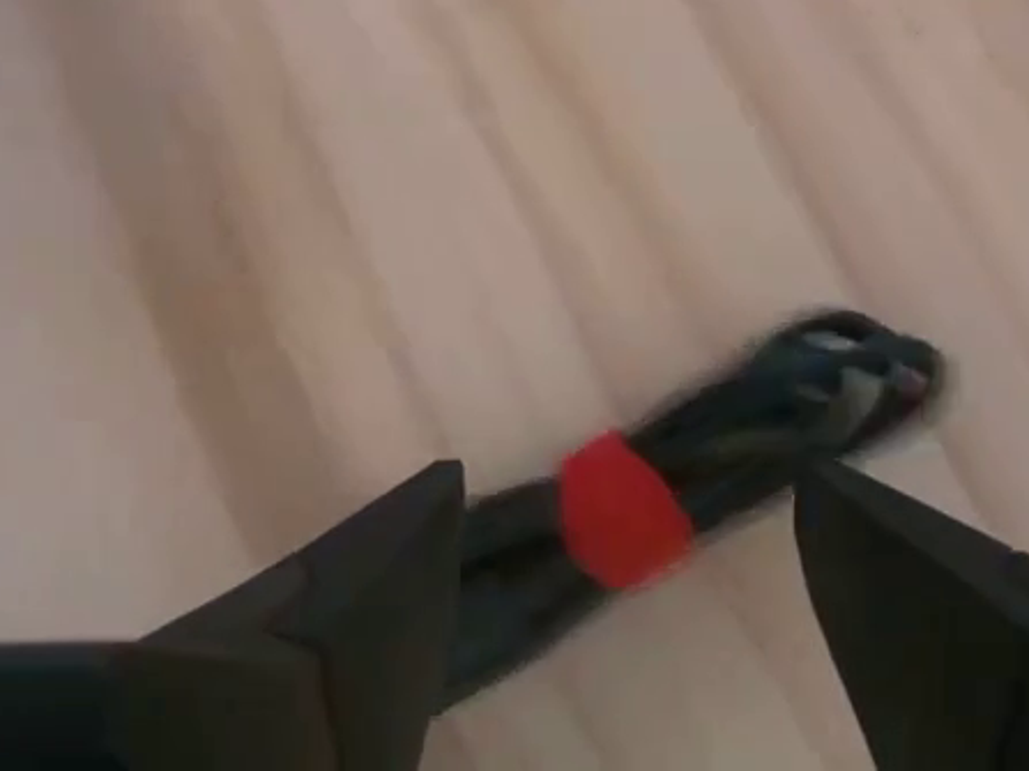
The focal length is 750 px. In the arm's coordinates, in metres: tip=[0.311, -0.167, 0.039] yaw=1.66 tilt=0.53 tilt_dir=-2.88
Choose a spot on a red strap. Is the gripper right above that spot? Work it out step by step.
Red strap: pixel (624, 518)
Where the gripper would land: (637, 486)
Offset right in the image ~ -0.003 m
Offset up in the image ~ -0.006 m
Image right, in the arm's axes = (cos(yaw), sin(yaw)) = (cos(1.66), sin(1.66)) = (-0.089, 0.996)
Image up, in the arm's axes = (-sin(yaw), cos(yaw)) = (-0.996, -0.089)
Move = offset right * image right + offset up * image up = -0.003 * (-0.089, 0.996) + (-0.006) * (-0.996, -0.089) = (0.006, -0.002) m
New position = tip + move = (0.311, -0.167) + (0.006, -0.002) = (0.317, -0.169) m
Distance to move = sqrt(0.006**2 + (-0.002)**2) = 0.006 m
Lined up (within 0.02 m)? 0.006 < 0.02, so yes
